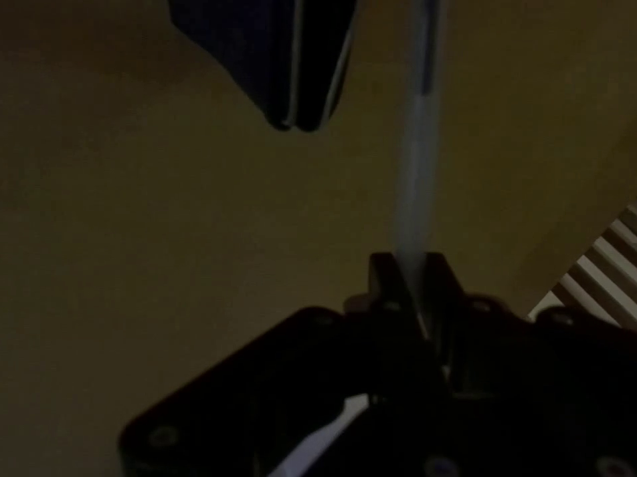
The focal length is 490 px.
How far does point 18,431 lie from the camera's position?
0.464 meters

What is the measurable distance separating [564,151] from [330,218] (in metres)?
0.209

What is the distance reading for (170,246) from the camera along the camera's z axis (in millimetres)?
363

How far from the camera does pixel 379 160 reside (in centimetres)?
36.4

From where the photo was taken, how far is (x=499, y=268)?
1.711 feet

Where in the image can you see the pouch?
(251, 51)

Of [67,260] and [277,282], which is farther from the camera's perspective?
[277,282]

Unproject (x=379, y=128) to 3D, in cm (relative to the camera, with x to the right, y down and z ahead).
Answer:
(4.3, -7.7, 34.3)

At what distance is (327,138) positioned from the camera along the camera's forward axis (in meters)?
0.335

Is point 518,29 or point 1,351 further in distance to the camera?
point 1,351

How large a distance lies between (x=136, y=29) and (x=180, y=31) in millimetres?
22

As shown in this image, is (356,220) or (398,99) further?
(356,220)

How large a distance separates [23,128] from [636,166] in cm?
49.6

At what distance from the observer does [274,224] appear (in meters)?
0.378

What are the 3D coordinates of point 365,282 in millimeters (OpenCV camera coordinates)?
(44, 42, 468)

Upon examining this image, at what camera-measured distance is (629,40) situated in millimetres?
352

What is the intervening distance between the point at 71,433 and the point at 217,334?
0.193 meters

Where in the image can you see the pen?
(417,172)

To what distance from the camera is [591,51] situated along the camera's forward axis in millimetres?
349
